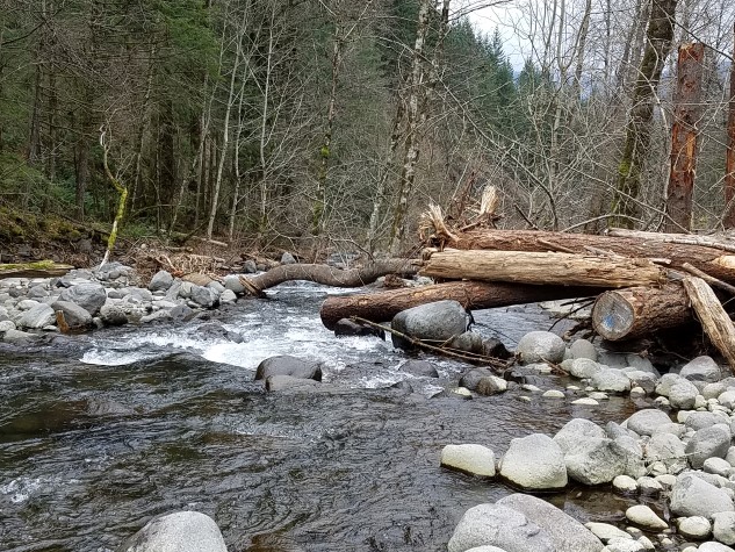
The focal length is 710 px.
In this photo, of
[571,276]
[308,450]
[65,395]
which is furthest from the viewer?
[571,276]

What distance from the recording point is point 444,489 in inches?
174

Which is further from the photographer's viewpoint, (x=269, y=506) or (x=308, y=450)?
(x=308, y=450)

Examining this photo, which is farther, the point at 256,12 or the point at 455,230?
the point at 256,12

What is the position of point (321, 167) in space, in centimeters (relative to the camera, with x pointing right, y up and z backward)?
(-112, 256, -1720)

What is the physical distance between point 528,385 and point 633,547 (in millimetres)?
3253

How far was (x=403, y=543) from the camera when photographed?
374cm

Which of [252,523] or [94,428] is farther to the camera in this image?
[94,428]

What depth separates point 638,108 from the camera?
10.3m

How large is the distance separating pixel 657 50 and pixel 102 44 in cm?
1159

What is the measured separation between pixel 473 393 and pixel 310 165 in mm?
14174

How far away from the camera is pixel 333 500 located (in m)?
4.23

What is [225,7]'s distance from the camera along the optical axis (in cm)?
1861

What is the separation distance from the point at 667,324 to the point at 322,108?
13990mm

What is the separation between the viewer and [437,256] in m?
9.08

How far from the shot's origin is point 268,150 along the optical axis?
20192mm

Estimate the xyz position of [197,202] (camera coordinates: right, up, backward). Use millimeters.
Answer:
(-4592, 1962, -19273)

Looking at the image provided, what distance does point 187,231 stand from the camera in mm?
19636

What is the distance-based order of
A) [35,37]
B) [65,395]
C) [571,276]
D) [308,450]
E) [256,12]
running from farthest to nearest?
[256,12], [35,37], [571,276], [65,395], [308,450]

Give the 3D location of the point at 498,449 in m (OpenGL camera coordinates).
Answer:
(0.94, -1.25, -5.11)

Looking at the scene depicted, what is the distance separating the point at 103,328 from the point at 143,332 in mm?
641

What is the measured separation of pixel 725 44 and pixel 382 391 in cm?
1812

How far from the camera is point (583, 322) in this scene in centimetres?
838
